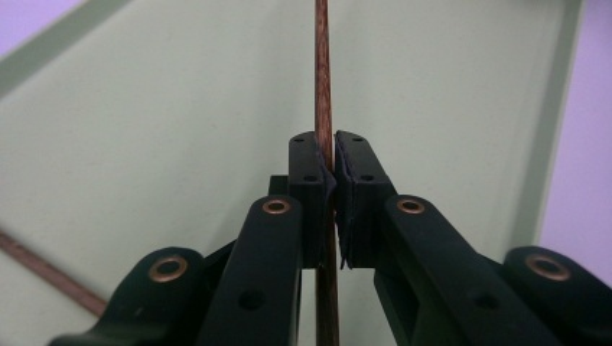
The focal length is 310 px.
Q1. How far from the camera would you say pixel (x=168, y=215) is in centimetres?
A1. 14.2

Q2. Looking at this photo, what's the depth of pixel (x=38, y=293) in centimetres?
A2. 12.3

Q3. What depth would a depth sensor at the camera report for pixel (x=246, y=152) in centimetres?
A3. 16.0

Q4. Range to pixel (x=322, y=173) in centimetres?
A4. 8.8

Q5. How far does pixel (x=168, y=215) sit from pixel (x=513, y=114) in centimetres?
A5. 20.1

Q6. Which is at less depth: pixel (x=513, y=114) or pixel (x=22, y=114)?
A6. pixel (x=22, y=114)

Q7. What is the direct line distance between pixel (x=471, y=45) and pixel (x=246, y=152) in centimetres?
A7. 17.1

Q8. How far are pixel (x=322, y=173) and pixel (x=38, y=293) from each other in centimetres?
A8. 12.5

